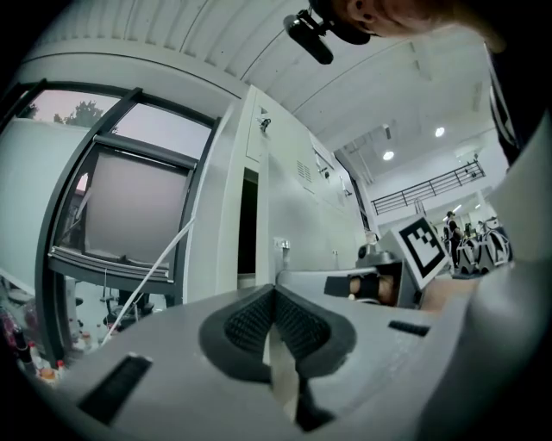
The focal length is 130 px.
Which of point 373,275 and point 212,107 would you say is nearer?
point 373,275

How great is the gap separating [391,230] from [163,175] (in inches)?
45.59

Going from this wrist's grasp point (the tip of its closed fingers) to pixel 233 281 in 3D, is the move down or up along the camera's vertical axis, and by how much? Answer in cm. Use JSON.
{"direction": "down", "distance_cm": 3.2}

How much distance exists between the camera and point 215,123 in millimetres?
1074

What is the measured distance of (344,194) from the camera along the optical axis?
66.0cm

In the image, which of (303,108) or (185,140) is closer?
(185,140)

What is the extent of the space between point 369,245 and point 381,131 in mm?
5685

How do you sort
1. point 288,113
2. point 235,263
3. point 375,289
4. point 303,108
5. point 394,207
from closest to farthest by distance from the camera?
point 375,289 < point 235,263 < point 288,113 < point 303,108 < point 394,207

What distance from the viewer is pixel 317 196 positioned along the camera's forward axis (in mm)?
416

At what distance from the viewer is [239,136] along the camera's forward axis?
256 mm

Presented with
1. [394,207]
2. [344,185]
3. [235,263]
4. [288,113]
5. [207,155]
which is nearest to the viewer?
[235,263]

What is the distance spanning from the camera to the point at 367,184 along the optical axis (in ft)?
18.157

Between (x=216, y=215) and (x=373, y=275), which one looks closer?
(x=373, y=275)

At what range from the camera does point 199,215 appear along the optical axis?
0.376 meters

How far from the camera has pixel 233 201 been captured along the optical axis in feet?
0.671

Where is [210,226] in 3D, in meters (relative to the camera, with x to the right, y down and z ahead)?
(-0.118, 0.012, 0.224)

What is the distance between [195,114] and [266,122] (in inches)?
52.36

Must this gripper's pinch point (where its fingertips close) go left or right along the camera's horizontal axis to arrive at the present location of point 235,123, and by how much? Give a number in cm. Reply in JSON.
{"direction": "left", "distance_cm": 11.6}

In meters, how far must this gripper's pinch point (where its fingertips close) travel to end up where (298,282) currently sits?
0.023

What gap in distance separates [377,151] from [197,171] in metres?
6.185

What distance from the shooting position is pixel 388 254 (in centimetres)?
10.6

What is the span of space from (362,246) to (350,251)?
0.396 m

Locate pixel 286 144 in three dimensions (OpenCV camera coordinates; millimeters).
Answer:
(36, -247, 386)

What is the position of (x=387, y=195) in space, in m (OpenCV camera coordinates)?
(5.071, -1.142, 4.774)

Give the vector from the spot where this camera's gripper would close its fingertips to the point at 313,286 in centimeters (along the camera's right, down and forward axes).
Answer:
(2.8, 1.0, 0.5)

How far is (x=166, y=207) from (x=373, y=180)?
7426mm

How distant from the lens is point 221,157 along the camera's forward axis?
1.019 ft
